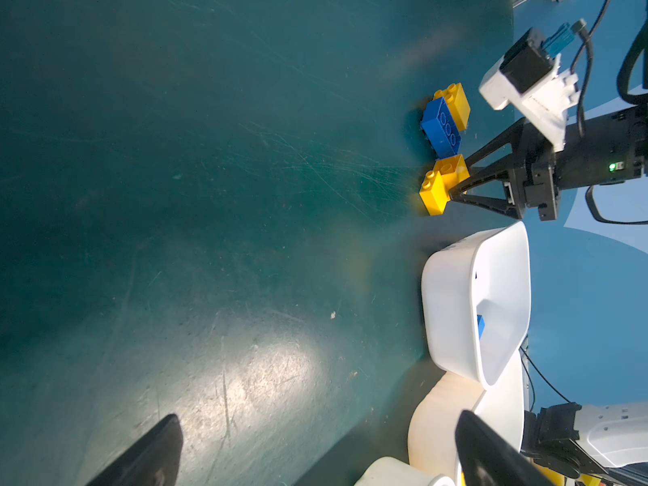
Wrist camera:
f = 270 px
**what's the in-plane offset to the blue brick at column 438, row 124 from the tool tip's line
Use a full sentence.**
To face the blue brick at column 438, row 124 head-on, the hand should translate 137 mm to the right and 82 mm up.

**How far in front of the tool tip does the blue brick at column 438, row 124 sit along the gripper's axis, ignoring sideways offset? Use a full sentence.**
Looking down the gripper's axis, the fingertips are behind the blue brick at column 438, row 124 by 272 mm.

